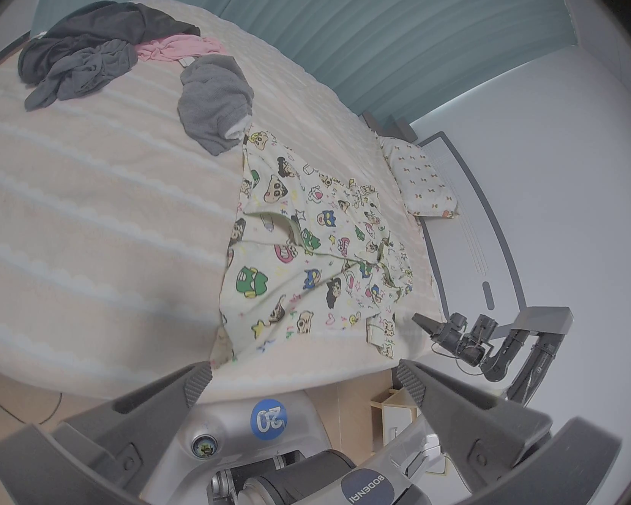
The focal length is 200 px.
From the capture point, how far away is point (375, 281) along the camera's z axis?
482 millimetres

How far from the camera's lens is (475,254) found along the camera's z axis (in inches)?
36.87

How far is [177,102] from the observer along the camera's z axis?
265 millimetres

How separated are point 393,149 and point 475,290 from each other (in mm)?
989

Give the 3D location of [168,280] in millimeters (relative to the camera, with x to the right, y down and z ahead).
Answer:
(-164, 29, 184)

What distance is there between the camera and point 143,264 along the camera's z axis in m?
0.168

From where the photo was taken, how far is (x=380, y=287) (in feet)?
1.603

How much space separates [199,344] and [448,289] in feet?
3.984

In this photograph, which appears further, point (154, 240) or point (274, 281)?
point (274, 281)

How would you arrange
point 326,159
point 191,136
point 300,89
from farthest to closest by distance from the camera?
point 300,89 → point 326,159 → point 191,136

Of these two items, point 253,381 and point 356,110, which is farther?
point 356,110

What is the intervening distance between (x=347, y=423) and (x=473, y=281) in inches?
39.87

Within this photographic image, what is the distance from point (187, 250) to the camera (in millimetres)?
211

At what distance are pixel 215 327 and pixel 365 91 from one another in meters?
1.845

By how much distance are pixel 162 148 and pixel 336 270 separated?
372mm

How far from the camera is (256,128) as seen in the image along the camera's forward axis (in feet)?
1.206

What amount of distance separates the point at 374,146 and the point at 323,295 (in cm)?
112.2

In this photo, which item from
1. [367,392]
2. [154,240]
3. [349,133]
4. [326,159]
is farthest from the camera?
[367,392]

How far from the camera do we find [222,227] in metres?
0.258

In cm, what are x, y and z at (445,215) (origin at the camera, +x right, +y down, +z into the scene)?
(79.9, -23.7, 108.0)

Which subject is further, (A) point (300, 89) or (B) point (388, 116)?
(B) point (388, 116)

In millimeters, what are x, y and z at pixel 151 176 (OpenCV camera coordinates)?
(-217, -107, 203)

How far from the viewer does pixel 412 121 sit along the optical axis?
4.989 ft
